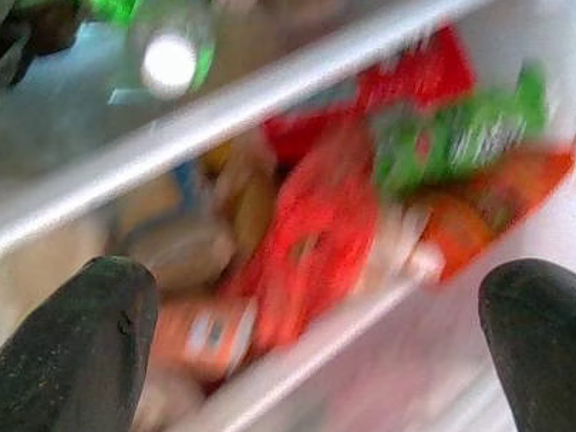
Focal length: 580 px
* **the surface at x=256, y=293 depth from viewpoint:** 43 centimeters
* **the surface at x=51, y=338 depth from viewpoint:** 7 centimeters
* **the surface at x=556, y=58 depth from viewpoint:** 51 centimeters
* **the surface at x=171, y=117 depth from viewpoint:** 32 centimeters
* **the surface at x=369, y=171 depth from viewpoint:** 45 centimeters
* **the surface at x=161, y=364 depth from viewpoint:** 39 centimeters
